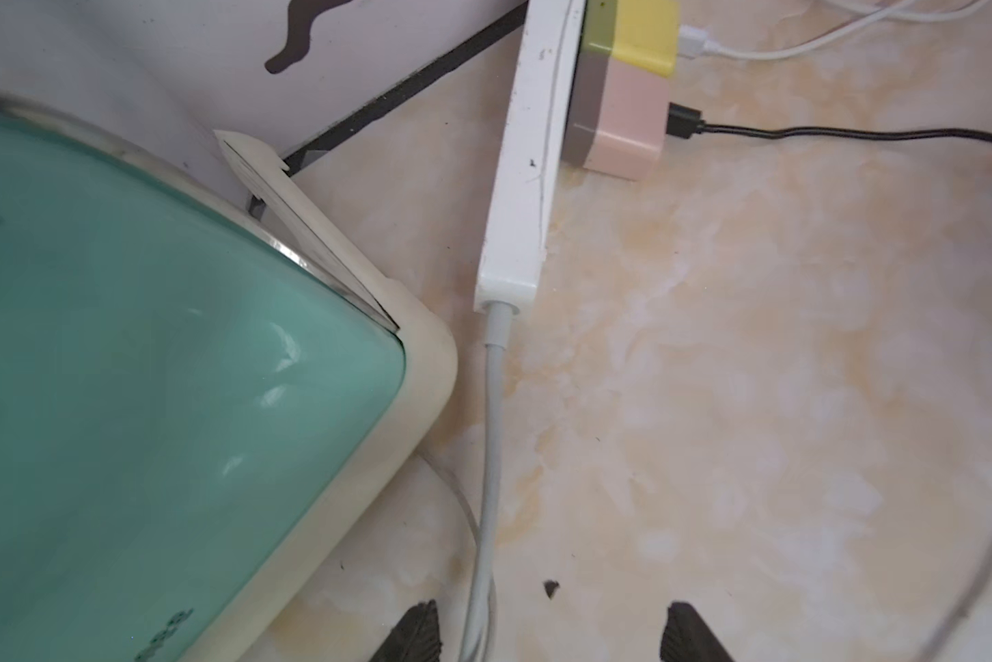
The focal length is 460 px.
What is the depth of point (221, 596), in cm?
16.3
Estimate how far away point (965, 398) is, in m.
0.191
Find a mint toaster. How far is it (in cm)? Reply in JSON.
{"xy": [95, 407], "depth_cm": 9.0}
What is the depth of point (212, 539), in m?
0.142
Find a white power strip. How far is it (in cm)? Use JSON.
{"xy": [523, 165], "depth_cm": 18.8}
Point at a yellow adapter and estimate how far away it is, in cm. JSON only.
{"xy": [642, 25], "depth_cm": 21.3}
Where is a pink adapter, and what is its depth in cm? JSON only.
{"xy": [624, 121], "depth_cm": 20.5}
